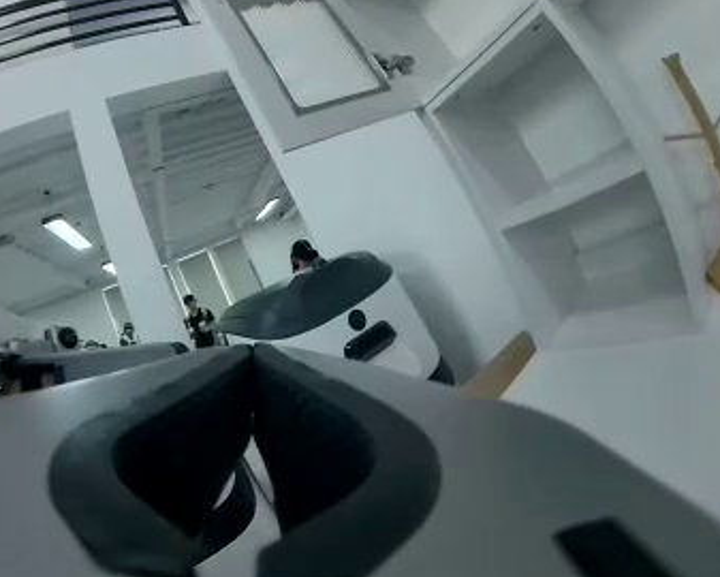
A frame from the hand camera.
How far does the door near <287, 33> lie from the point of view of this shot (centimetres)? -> ~42.8 centimetres.
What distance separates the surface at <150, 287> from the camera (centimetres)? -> ~123.0 centimetres.
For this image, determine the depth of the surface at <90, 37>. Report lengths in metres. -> ~1.245 metres.
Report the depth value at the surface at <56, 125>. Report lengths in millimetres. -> ~1058 millimetres.
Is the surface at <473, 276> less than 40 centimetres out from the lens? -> No.
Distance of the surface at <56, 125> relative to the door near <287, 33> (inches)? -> ~65.3 inches.
